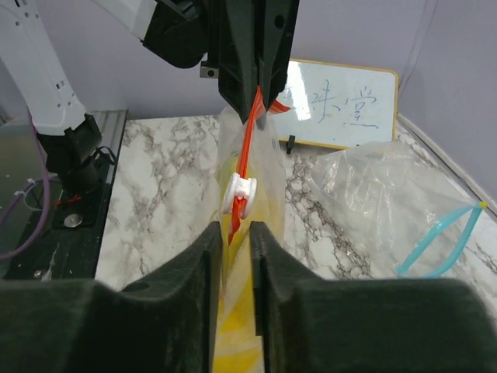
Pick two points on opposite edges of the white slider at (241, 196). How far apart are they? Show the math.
Physical size: about 1.4 cm
Opposite edges: (225, 191), (253, 200)
Size in pixels = sqrt((253 - 225)^2 + (200 - 191)^2) = 29 px
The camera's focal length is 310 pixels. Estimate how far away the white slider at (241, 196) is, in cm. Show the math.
Distance = focal length * physical size / size in pixels = 310 * 1.4 / 29 = 15.0 cm
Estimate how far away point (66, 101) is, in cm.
45.6
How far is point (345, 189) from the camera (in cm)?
49.7
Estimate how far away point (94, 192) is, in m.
0.571
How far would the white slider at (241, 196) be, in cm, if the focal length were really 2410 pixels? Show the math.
Distance = focal length * physical size / size in pixels = 2410 * 1.4 / 29 = 116.3 cm
